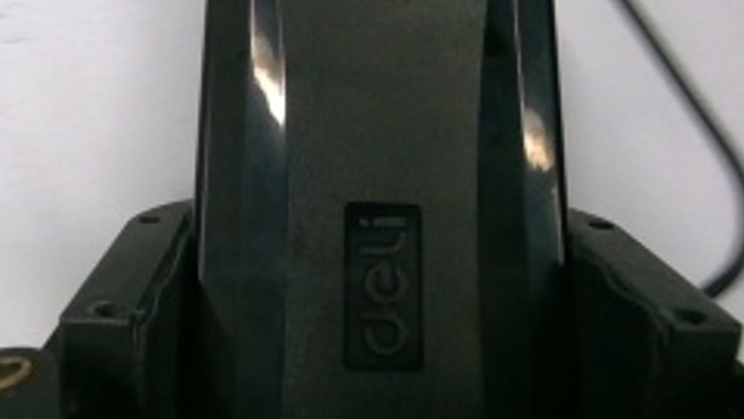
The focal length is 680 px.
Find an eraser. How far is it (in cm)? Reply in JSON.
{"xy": [382, 215], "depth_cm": 7.7}
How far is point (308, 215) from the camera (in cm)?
7.7
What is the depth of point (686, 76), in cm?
13.1
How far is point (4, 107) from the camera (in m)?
0.11
